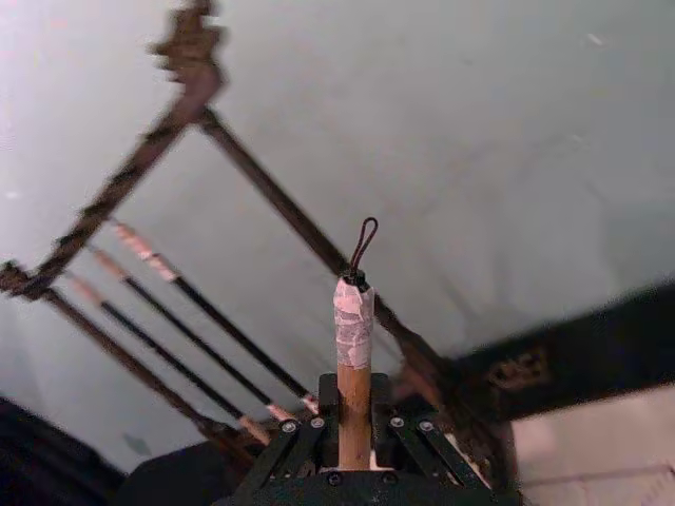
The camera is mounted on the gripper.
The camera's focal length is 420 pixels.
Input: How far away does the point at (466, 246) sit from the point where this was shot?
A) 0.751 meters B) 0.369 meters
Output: B
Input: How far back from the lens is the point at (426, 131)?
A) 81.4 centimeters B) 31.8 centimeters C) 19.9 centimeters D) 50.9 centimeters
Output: B
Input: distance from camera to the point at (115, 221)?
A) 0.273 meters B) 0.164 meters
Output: A
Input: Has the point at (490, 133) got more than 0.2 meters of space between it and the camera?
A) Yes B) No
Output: A
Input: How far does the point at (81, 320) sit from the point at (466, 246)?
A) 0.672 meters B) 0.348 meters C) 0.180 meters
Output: B
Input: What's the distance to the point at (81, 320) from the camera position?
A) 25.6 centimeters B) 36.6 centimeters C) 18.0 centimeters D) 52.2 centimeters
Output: B
